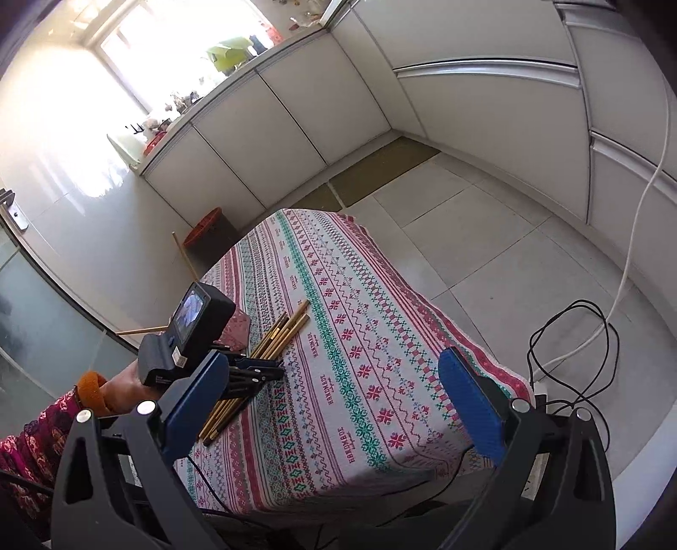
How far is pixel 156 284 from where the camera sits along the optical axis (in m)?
0.886

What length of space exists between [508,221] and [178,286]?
49.25 inches

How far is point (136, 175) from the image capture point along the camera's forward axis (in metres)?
1.014

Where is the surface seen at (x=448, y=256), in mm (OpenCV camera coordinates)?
(299, -60, 633)

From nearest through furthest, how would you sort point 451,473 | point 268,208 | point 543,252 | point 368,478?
point 368,478 < point 451,473 < point 543,252 < point 268,208

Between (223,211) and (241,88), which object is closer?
(241,88)

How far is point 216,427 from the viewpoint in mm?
323

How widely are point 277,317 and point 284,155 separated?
106.6cm

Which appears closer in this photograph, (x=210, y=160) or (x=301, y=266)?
(x=301, y=266)

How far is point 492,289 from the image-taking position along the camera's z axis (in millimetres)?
504

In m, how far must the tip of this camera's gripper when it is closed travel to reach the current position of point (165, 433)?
0.090

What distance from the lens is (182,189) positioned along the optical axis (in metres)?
1.170

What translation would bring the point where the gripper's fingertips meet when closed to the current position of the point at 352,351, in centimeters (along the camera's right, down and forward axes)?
(2.1, 4.8, 16.6)

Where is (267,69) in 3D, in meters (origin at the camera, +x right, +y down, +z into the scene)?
(-0.311, -0.985, 0.898)

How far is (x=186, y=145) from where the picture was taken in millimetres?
1034

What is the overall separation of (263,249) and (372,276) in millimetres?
339

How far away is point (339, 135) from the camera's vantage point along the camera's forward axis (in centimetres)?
119.2

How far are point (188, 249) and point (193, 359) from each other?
113.6 centimetres

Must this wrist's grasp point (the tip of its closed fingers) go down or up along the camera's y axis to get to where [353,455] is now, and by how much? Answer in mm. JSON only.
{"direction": "down", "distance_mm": 136}

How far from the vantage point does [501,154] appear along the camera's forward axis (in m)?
0.534

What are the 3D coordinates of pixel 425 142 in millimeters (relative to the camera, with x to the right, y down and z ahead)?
(422, -634, 1033)

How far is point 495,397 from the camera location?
69 mm

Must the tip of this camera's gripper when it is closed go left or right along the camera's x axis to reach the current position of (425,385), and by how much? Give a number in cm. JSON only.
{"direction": "right", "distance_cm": 8.6}

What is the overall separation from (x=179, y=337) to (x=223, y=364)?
0.158m

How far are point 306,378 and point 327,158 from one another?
4.010 ft

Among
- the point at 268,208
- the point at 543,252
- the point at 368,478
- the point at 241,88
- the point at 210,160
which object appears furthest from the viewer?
the point at 268,208

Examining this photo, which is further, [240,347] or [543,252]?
[543,252]
